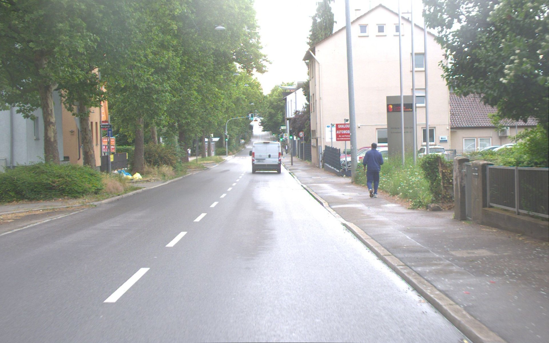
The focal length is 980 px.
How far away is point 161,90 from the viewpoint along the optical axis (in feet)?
156

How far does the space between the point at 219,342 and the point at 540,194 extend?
29.7ft

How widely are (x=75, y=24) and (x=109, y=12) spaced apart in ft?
8.44

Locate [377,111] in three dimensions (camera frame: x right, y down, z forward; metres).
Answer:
(8.27, -4.46, 77.73)

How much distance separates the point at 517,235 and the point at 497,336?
8.79m

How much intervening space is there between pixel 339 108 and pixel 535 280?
67.2 m

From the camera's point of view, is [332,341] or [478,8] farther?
[478,8]

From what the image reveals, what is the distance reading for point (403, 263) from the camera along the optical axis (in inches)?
519

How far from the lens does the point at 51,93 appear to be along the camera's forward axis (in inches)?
1237

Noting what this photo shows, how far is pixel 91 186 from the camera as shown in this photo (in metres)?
29.3

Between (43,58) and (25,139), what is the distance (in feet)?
49.1

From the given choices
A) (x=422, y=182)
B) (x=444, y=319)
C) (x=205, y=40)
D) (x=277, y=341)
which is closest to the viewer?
(x=277, y=341)

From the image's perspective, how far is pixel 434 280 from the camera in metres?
11.3

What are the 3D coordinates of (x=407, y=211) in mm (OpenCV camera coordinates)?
(3395, 1078, 24618)

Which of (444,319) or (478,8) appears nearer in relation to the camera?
(444,319)

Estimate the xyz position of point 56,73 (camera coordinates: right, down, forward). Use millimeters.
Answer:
(-6272, -2741, 28475)

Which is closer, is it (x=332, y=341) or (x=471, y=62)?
(x=332, y=341)

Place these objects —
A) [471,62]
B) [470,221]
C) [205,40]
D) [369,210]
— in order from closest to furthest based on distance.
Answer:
[471,62] < [470,221] < [369,210] < [205,40]

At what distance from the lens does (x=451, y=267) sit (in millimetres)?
12290

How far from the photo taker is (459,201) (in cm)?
2482

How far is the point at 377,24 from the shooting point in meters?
77.5

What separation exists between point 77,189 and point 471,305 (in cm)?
2126

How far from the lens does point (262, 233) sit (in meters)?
18.7
